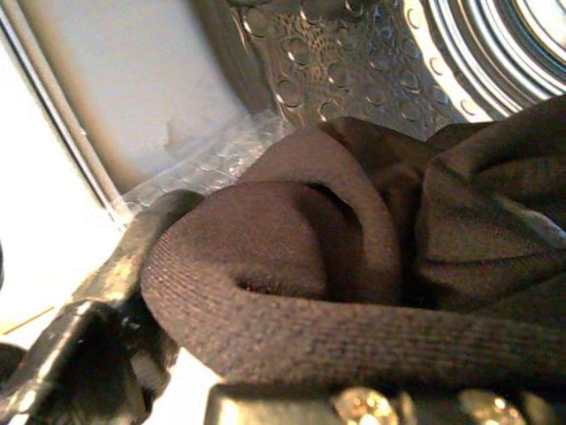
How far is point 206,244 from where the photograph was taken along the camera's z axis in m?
0.056

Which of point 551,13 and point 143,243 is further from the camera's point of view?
point 551,13

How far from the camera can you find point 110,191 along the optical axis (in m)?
0.156

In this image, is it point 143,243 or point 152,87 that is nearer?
point 143,243

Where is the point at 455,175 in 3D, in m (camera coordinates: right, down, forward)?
(0.035, -0.007, 0.073)

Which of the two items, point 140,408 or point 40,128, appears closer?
point 140,408

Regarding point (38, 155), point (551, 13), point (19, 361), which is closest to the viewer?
point (19, 361)

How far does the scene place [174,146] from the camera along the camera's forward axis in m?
0.181

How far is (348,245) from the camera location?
62mm

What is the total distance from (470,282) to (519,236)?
0.012 m

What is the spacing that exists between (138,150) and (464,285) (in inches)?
5.86

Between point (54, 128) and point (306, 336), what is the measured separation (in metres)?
0.143

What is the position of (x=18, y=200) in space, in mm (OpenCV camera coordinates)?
(-125, -3, 167)

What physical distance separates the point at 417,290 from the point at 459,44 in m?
0.440

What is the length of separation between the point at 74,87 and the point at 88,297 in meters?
0.125

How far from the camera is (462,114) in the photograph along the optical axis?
0.422m

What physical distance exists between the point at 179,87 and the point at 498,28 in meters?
0.392

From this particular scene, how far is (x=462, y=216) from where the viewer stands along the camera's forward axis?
68mm

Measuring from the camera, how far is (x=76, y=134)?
5.83 inches

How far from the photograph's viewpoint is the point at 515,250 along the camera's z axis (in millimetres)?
62

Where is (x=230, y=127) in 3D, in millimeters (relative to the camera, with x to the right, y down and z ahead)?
(-33, -50, 221)

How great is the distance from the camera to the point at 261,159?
79 millimetres

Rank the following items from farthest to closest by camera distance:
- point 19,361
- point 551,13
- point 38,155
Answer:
point 551,13 → point 38,155 → point 19,361
